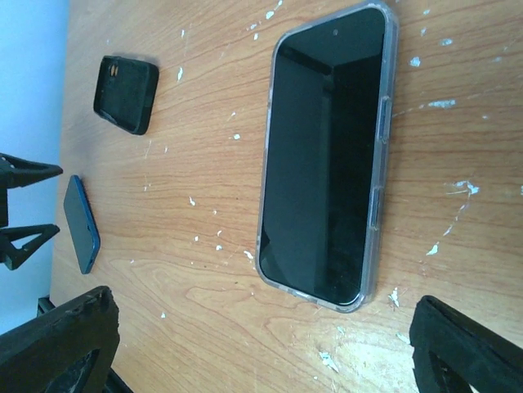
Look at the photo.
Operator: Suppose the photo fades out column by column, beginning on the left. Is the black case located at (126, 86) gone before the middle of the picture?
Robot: yes
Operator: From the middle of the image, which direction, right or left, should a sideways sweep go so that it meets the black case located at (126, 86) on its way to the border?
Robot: left
